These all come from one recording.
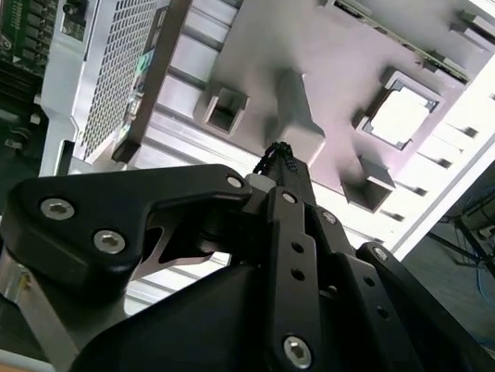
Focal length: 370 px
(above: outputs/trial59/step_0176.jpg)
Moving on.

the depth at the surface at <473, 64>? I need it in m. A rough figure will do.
Approximately 0.32 m
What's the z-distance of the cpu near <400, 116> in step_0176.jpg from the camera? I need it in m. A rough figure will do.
Approximately 0.34 m
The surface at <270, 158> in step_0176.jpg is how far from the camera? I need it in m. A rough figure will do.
Approximately 0.16 m
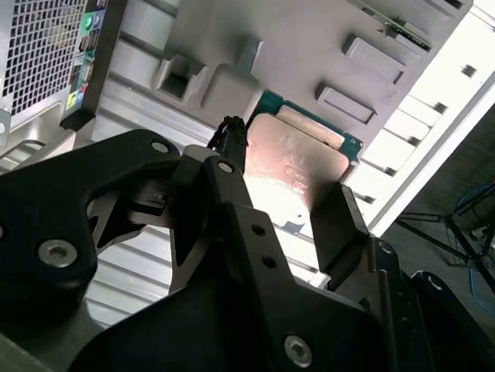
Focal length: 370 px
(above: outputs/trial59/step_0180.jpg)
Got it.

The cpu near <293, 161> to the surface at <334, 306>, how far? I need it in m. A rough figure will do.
Approximately 0.08 m
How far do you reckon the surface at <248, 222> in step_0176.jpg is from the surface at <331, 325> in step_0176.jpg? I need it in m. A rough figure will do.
Approximately 0.04 m
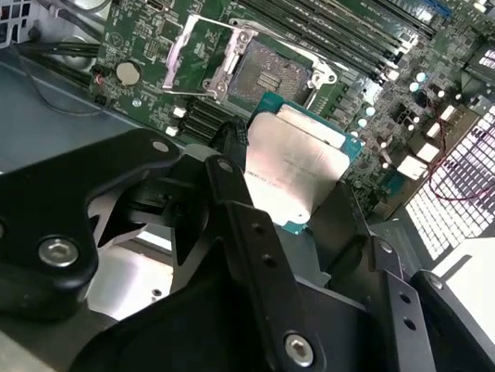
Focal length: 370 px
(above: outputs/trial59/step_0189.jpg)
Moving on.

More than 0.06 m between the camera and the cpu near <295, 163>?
Yes
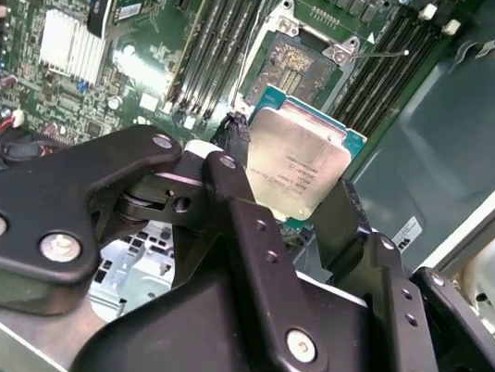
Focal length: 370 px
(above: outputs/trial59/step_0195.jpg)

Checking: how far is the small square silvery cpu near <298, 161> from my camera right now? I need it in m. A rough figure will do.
Approximately 0.15 m
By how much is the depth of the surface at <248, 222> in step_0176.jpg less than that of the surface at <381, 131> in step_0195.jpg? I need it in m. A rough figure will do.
0.19 m
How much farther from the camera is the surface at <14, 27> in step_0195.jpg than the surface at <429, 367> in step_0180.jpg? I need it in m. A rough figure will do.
0.21 m
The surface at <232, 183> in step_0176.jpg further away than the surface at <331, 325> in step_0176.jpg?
Yes
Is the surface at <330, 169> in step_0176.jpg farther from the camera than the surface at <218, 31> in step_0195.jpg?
Yes
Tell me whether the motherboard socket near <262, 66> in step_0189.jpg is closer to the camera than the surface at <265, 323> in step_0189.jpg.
No
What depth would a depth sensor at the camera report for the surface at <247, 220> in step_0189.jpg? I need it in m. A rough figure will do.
Approximately 0.09 m
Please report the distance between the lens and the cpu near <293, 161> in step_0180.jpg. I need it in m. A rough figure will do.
Approximately 0.15 m
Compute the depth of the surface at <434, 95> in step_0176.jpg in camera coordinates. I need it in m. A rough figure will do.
Approximately 0.33 m
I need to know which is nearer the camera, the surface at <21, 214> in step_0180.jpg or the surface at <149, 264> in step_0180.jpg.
The surface at <21, 214> in step_0180.jpg
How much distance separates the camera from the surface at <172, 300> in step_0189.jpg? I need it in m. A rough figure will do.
Approximately 0.07 m
